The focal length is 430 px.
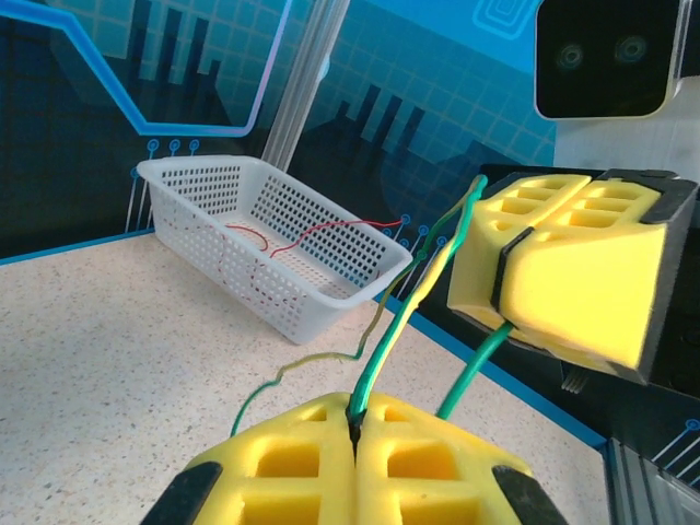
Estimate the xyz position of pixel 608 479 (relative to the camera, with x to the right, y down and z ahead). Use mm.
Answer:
(354, 298, 575)

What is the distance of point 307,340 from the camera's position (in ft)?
1.768

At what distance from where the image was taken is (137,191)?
23.39 inches

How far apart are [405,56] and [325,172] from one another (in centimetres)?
23.7

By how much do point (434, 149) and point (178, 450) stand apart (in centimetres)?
54.9

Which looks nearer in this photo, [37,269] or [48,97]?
[48,97]

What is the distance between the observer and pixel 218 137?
67.0cm

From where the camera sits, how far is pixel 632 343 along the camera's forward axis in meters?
0.096

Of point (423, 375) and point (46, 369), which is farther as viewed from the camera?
point (423, 375)

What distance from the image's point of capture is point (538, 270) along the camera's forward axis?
92 mm

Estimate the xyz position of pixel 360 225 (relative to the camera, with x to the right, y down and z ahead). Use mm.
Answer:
(17, -59, 694)

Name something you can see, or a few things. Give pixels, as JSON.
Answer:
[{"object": "cables", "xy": [385, 339]}]

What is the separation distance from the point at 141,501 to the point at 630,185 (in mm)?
371

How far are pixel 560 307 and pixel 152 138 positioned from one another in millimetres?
593

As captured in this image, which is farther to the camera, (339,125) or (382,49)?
(339,125)

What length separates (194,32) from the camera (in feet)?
1.744

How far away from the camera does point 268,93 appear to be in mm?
711

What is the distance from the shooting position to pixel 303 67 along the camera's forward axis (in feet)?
2.373
